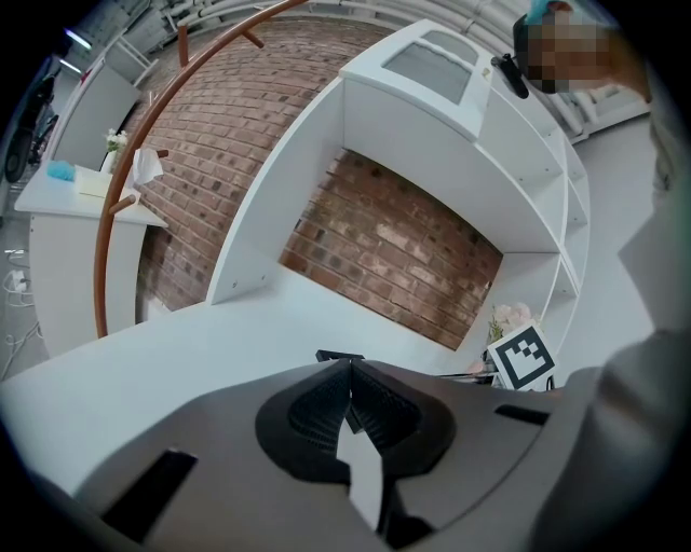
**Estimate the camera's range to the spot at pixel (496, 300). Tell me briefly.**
In this image, the depth of the spot at pixel (496, 300) is roughly 45.2cm.

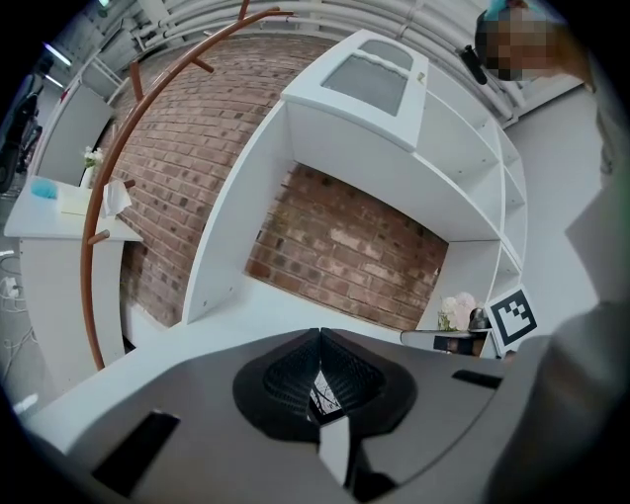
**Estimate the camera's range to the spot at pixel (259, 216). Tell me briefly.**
In this image, the depth of the spot at pixel (259, 216) is roughly 42.6cm.

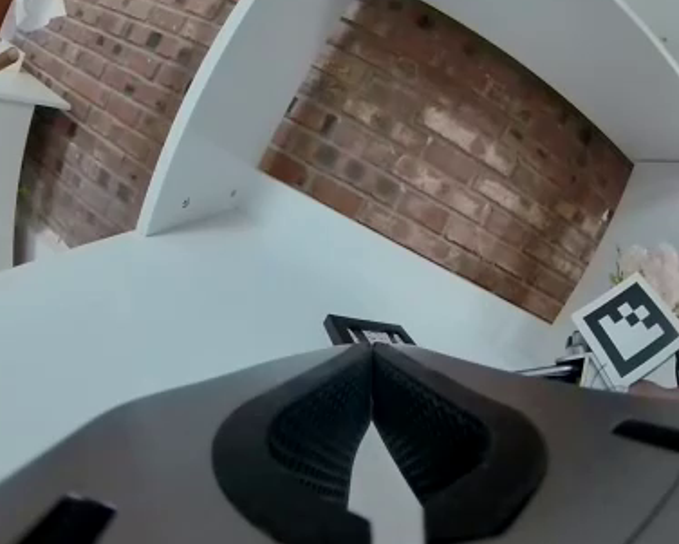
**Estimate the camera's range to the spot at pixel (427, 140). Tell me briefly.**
In this image, the depth of the spot at pixel (427, 140) is roughly 48.1cm.

